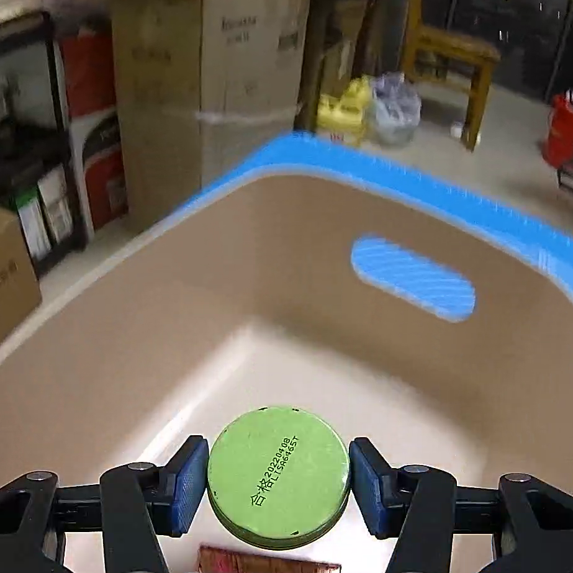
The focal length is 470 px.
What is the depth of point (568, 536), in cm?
6.1
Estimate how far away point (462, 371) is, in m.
0.28
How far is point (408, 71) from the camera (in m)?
1.56
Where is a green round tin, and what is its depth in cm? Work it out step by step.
Position in the image: (279, 475)
Opposite edges: (207, 477), (348, 477)
Size in the image = 348 - 207 = 141 px
Real size ≈ 3.9 cm
Depth = focal length · real size / size in the image = 470 · 3.9 / 141 = 13.0 cm
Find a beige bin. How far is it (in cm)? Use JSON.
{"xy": [159, 278], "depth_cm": 22.0}
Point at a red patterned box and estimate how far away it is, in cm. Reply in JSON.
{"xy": [264, 562], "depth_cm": 17.5}
